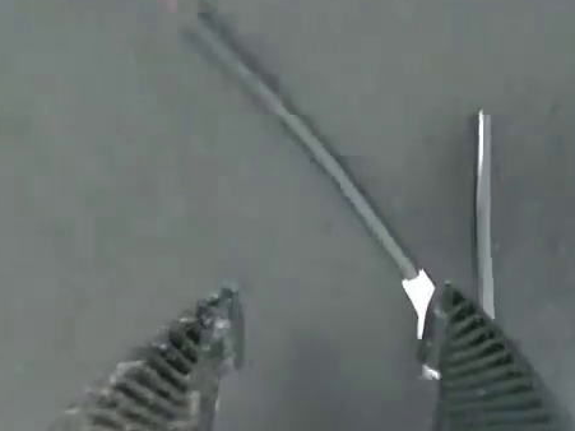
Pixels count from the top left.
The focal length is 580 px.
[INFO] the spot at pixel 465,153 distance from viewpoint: 19.5 cm.
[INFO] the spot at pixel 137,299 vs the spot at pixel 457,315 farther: The spot at pixel 137,299.
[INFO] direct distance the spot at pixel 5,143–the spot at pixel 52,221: 2.8 cm.
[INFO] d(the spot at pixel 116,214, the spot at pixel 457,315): 11.9 cm.
